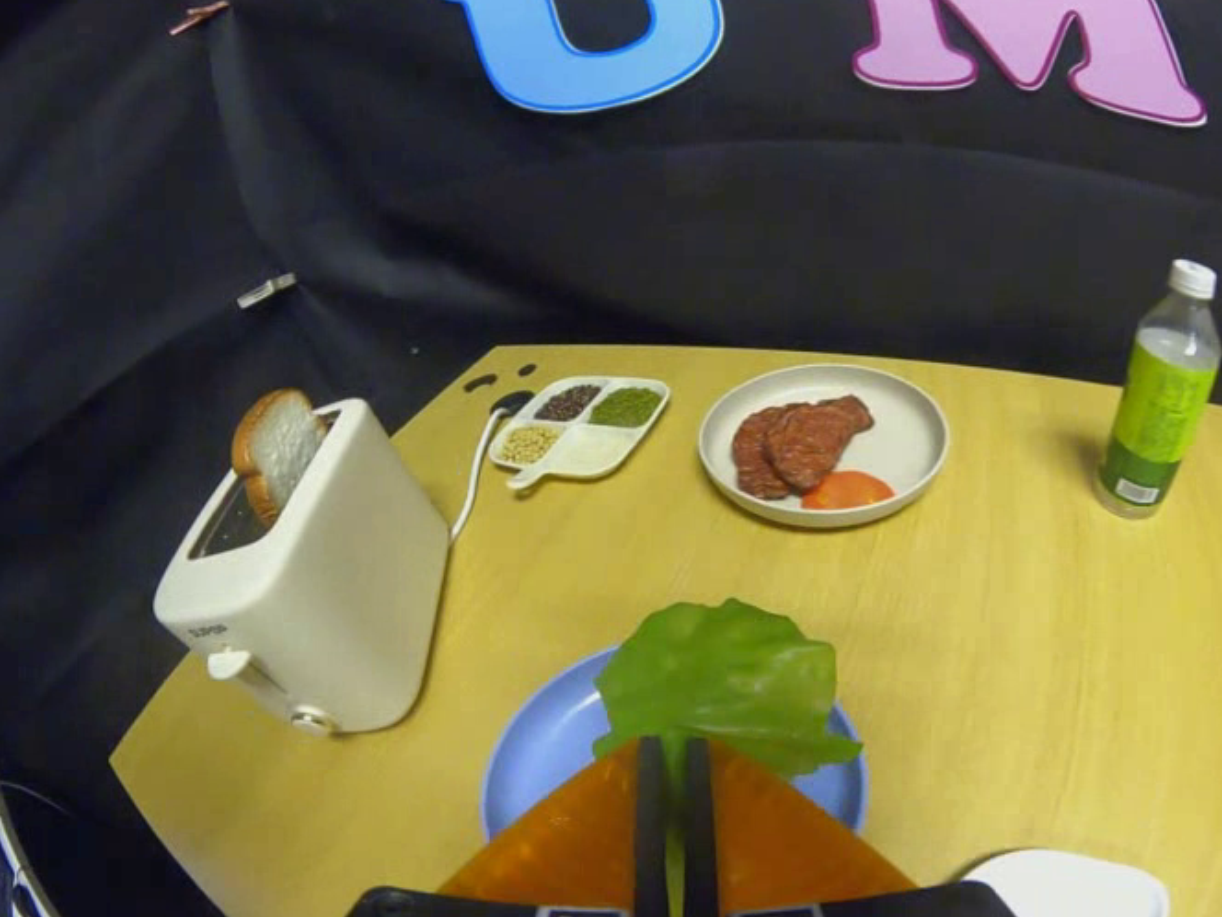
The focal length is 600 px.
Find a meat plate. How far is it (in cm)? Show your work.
Location: (906, 444)
Endpoints: (698, 446), (948, 446)
Apparent size = 948 - 698 = 250 px
Real size: about 20.2 cm
Distance from the camera = focal length * real size / apparent size = 600 * 20.2 / 250 = 48.5 cm
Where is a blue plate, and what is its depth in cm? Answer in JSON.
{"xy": [547, 748], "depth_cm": 30.7}
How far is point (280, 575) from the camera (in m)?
0.258
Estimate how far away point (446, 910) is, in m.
0.063
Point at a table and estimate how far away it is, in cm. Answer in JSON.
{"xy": [1053, 656], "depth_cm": 30.3}
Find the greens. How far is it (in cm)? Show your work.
Location: (726, 684)
Endpoints: (601, 670), (833, 698)
Apparent size = sqrt((833 - 601)^2 + (698 - 670)^2) = 234 px
Real size: about 6.8 cm
Distance from the camera = focal length * real size / apparent size = 600 * 6.8 / 234 = 17.4 cm
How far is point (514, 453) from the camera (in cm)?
53.8
